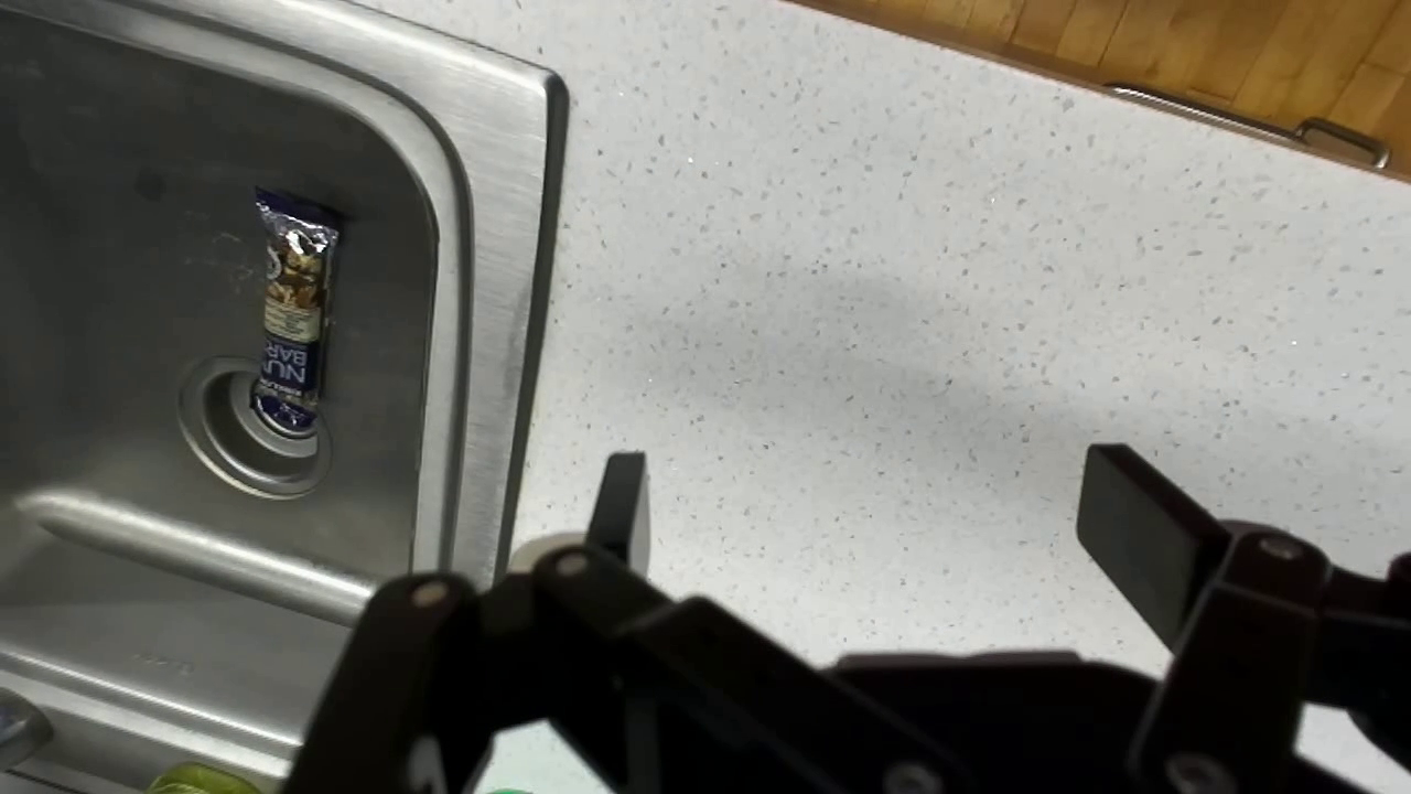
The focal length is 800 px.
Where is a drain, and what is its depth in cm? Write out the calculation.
Pixel: (271, 464)
Opposite edges: (187, 375), (312, 487)
Span in the image = √((312 - 187)² + (487 - 375)²) = 168 px
Real span ≈ 11.3 cm
Distance from the camera = focal length × real span / span in the image = 800 × 11.3 / 168 = 53.8 cm
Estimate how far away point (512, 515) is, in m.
0.393
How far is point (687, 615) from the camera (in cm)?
9.6
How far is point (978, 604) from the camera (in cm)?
37.6
